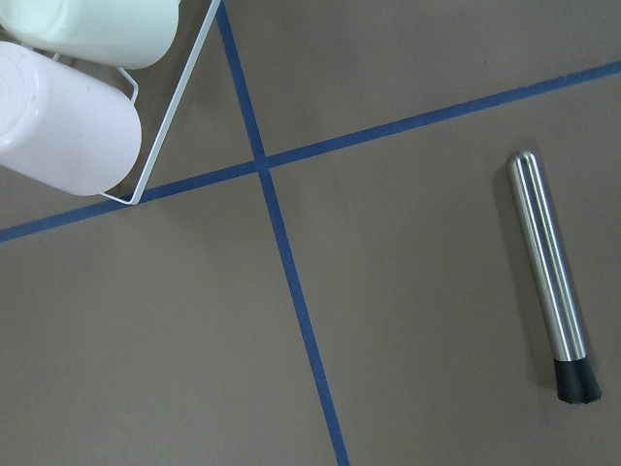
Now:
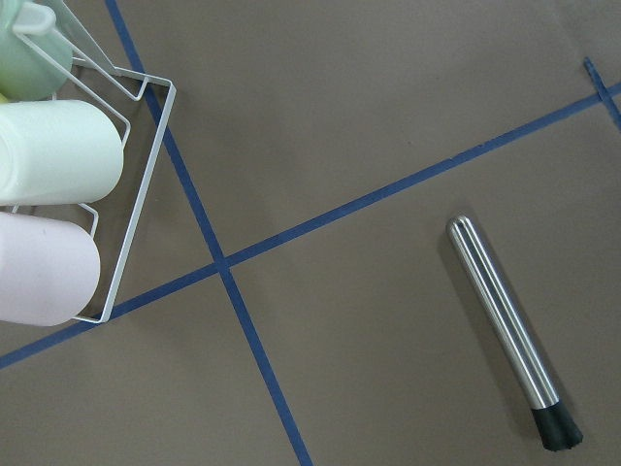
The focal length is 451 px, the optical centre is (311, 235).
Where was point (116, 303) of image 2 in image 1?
[148, 187]
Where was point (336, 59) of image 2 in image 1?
out of view
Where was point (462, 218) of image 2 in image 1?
[526, 154]
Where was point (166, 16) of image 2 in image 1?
out of view
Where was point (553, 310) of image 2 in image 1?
[599, 266]
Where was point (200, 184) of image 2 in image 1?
[250, 73]
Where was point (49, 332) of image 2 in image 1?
[77, 206]
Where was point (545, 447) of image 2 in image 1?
[560, 398]
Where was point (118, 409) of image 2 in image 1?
[140, 293]
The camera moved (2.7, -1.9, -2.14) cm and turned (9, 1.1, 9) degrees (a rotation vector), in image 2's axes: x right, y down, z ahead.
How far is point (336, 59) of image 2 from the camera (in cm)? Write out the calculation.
Same point in image 1: out of view, so can't triangulate
Depth by eye ≈ 43.3 cm
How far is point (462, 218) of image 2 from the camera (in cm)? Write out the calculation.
Same point in image 1: (526, 154)
Lens distortion: small
Corrected for the turn = (526, 154) rotated by (-9, -1.1, -9) degrees = (502, 195)
Disparity in x = 502 - 462 = 40 px
Pixels from centre = 502 - 311 = 191 px
Depth = (focal length × move right - pixels from centre × move ahead) / disparity = (451 × 2.7 - 191 × (-2.14)) / 40 = (1217.7 - (-408.74)) / 40 = 1626.44 / 40 = 40.7 cm
